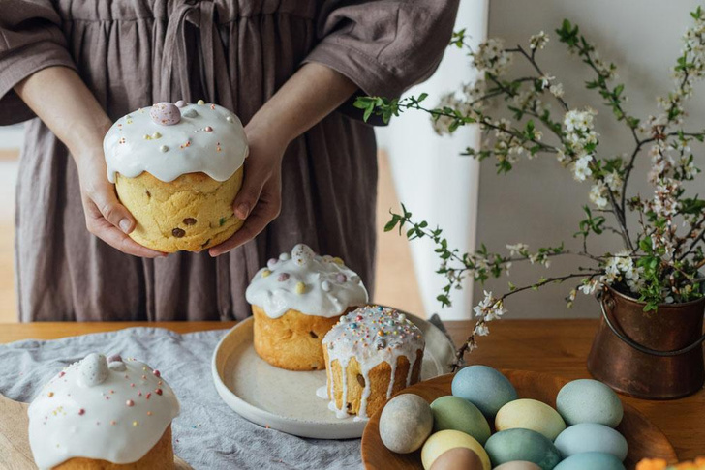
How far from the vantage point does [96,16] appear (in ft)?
4.04

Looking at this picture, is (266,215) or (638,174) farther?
(638,174)

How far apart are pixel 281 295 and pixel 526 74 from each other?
593mm

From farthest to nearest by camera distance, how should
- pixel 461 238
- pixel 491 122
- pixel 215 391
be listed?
pixel 461 238 > pixel 491 122 > pixel 215 391

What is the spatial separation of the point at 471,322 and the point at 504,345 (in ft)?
0.29

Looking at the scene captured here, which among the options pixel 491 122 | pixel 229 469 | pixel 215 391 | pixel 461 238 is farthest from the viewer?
pixel 461 238

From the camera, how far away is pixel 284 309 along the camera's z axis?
1.17 meters

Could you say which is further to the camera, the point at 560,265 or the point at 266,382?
the point at 560,265

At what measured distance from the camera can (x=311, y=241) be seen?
1359 millimetres

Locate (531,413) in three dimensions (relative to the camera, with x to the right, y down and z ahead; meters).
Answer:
(0.21, 0.21, 0.90)

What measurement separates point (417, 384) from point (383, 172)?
3503 mm

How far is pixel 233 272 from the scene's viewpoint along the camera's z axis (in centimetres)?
134

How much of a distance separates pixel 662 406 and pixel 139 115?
0.86m

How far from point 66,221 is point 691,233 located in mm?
1028

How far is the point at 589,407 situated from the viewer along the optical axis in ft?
2.98

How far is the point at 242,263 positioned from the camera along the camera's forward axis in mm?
1337

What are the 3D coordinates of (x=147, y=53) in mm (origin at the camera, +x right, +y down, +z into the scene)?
(-337, -299, 1231)

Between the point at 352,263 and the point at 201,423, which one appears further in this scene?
the point at 352,263

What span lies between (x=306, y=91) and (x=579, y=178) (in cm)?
44

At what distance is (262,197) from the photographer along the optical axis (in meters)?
1.11

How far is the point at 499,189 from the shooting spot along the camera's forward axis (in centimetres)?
141

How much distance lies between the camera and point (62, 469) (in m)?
0.82

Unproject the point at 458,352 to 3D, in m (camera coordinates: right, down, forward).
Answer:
(0.15, 0.17, 1.08)
